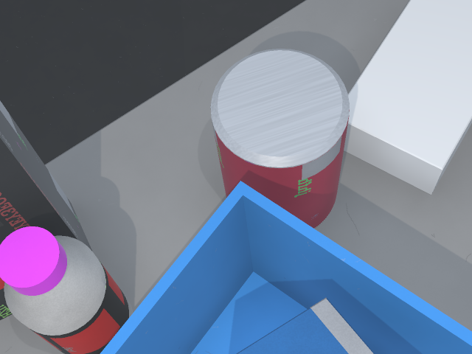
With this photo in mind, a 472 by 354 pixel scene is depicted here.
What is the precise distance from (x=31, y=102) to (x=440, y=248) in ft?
3.463

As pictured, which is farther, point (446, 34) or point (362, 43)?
point (362, 43)

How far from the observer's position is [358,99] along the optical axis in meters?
0.449

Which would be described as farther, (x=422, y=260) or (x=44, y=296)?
(x=422, y=260)

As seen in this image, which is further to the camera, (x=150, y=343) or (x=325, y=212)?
(x=325, y=212)

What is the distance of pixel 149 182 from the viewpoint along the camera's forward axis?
18.71 inches

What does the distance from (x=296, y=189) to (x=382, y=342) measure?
95 mm

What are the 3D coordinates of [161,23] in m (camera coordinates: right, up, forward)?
(-0.151, 0.308, 1.400)

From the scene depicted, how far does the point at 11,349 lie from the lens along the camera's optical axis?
0.431 metres

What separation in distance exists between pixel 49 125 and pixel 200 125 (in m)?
0.884

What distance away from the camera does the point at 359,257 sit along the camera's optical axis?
442 millimetres

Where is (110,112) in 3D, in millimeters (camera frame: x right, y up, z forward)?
(-238, 122, 1316)

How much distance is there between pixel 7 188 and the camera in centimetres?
32.4

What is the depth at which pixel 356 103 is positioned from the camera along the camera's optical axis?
1.468 ft

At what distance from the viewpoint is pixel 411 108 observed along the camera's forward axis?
1.454 ft

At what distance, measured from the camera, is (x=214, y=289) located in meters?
0.386

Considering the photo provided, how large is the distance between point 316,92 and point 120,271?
17.7cm
